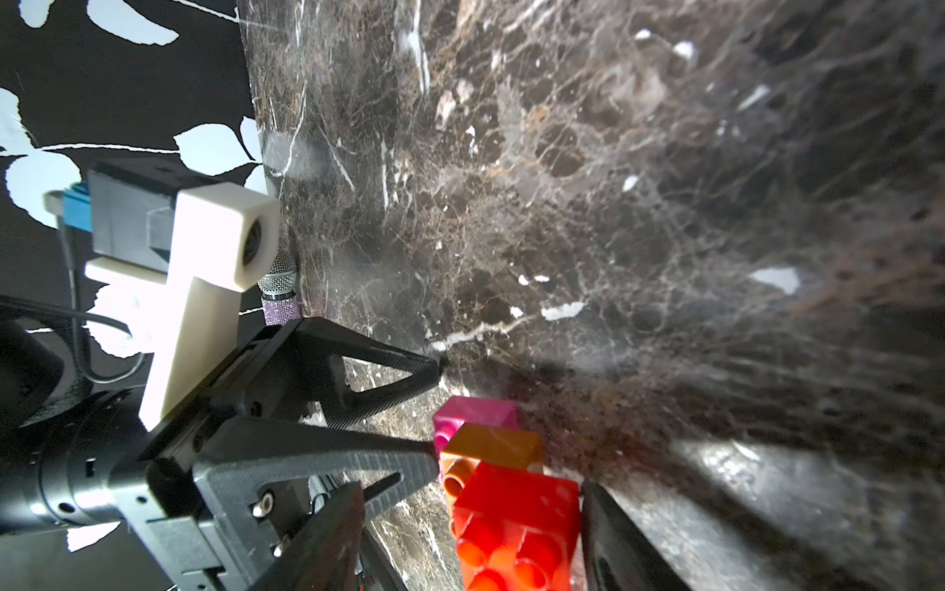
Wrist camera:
> Which side of the fingers is the orange-red end brick @ 516,516 on, and how far over?
From here, 12 millimetres to the right.
> Find the depth of the orange-red end brick @ 516,516.
Estimated at 86 millimetres.
